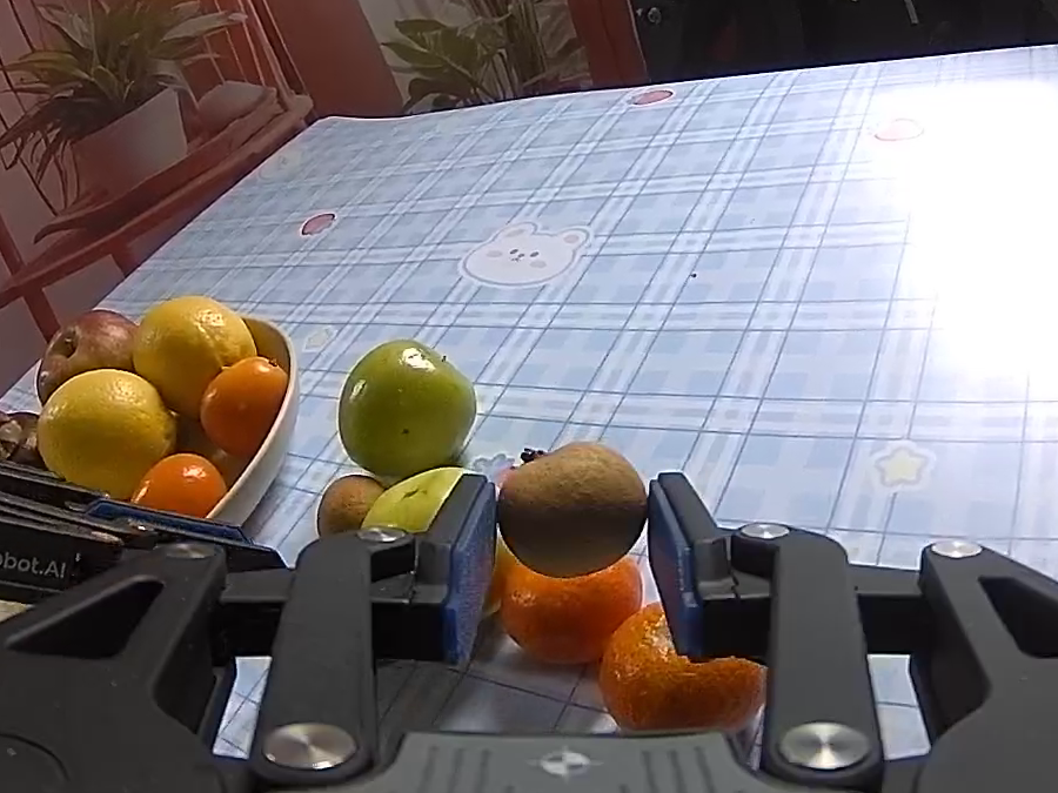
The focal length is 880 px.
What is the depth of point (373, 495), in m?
0.269
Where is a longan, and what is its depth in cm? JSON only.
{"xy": [573, 509], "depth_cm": 13.7}
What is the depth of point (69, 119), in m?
0.876
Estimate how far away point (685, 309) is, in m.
0.335
